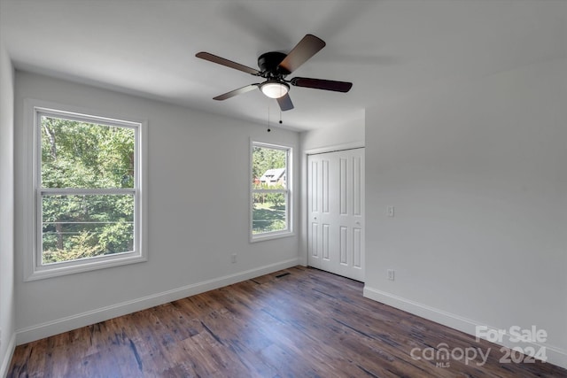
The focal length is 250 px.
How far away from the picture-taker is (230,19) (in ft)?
5.24

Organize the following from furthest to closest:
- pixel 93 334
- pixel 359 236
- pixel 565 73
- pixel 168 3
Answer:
1. pixel 359 236
2. pixel 93 334
3. pixel 565 73
4. pixel 168 3

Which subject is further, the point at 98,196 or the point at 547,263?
the point at 98,196

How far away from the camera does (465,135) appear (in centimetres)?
246

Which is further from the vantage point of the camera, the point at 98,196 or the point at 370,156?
the point at 370,156

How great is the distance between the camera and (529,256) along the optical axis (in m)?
2.13

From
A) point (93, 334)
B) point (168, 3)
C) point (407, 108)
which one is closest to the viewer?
point (168, 3)

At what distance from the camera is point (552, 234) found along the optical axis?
6.68ft

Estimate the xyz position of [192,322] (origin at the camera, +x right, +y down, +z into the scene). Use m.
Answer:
(-0.94, 1.39, 2.62)

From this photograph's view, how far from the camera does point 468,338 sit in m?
2.35

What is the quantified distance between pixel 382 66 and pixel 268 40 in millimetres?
1035

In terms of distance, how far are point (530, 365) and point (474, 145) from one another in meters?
1.87

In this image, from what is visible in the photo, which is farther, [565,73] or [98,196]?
[98,196]

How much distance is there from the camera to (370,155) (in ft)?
10.6

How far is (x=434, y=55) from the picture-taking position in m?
2.00

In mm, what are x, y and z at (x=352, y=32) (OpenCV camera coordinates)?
(463, -1058, 1708)

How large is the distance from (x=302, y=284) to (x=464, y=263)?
79.5 inches

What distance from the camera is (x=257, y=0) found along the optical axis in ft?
4.71

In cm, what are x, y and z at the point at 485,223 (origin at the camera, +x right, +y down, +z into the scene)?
(188, 32, 235)

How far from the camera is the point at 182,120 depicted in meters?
3.23

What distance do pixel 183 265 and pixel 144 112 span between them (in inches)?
75.4

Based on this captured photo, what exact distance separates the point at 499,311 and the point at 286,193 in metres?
3.13

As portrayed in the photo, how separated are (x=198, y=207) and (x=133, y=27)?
2162 mm
